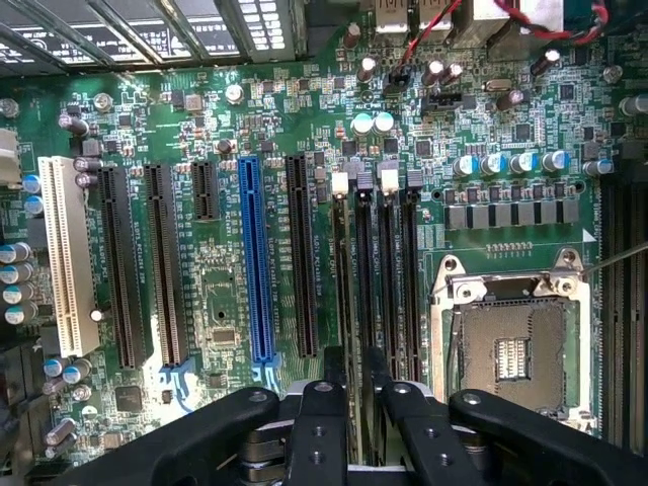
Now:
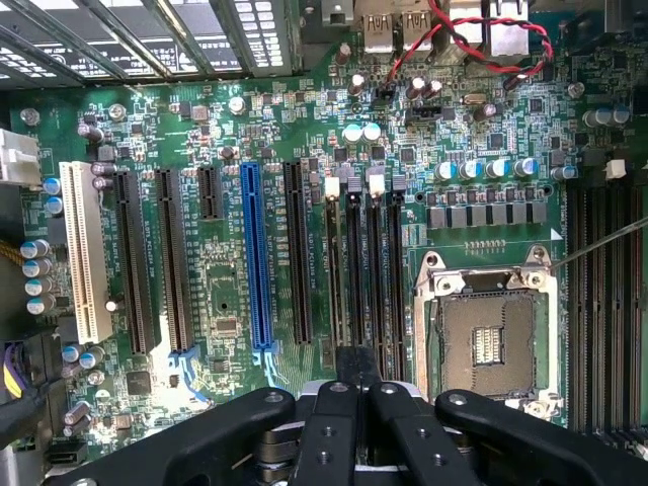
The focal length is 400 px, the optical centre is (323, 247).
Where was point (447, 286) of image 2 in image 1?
[467, 293]
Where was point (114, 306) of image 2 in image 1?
[100, 315]
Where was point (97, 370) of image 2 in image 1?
[83, 384]
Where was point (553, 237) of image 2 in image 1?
[585, 239]
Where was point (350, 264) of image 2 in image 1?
[360, 269]
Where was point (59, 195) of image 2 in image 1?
[39, 194]
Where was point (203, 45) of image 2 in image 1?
[197, 27]
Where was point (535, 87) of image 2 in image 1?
[565, 72]
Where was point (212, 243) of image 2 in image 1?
[207, 246]
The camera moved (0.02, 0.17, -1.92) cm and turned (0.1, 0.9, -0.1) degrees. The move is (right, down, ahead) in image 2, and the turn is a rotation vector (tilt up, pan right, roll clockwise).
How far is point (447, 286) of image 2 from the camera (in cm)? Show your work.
Same point in image 1: (467, 293)
Lens distortion: small
With the camera's turn undone = (467, 293) rotated by (-0.1, -0.9, 0.1) degrees = (460, 294)
Disparity in x = 460 - 447 = 13 px
Pixels from centre = 460 - 323 = 137 px
Depth = (focal length * move right - pixels from centre * move ahead) / disparity = (400 * 0.02 - 137 * (-1.92)) / 13 = (8 - (-263.04)) / 13 = 271.04 / 13 = 20.8 cm
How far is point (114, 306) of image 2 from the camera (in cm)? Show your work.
Same point in image 1: (100, 315)
Lens distortion: small
With the camera's turn undone = (100, 315) rotated by (-0.1, -0.9, 0.1) degrees = (92, 316)
Disparity in x = 92 - 114 = -22 px
Pixels from centre = 92 - 323 = -231 px
Depth = (focal length * move right - pixels from centre * move ahead) / disparity = (400 * 0.02 - (-231) * (-1.92)) / (-22) = (8 - 443.52) / (-22) = -435.52 / (-22) = 19.8 cm
